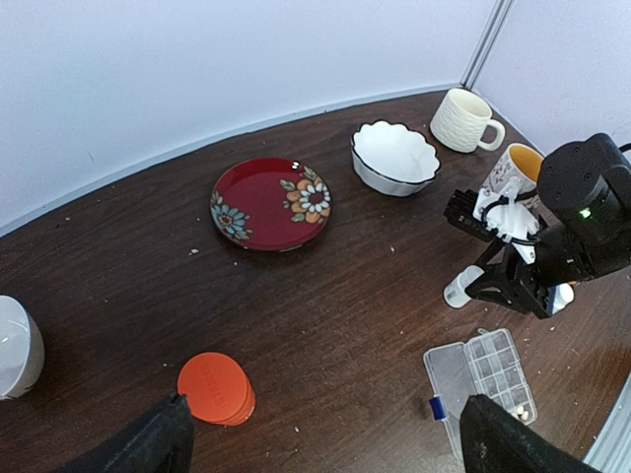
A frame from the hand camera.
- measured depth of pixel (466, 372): 34.0 centimeters
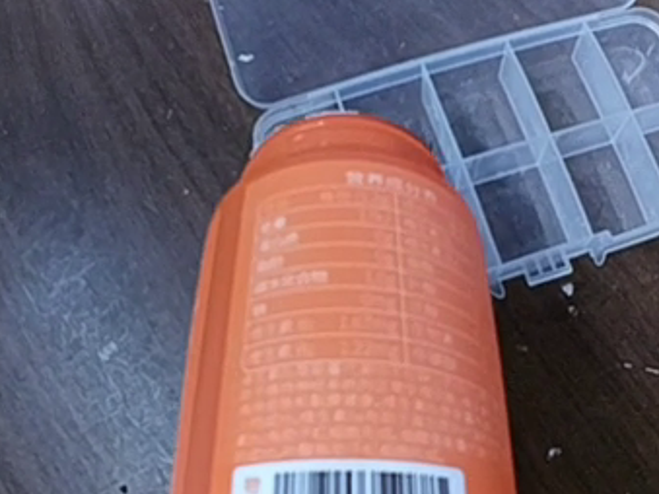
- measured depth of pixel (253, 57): 20.5 centimeters
